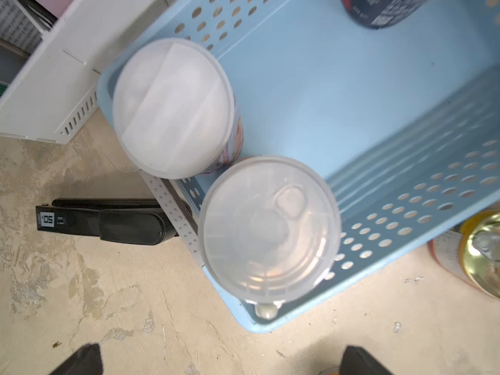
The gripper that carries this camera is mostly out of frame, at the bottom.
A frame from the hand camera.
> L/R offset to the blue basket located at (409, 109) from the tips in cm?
My estimate is 16.4cm to the right.
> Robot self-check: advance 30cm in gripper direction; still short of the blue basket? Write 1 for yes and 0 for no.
0
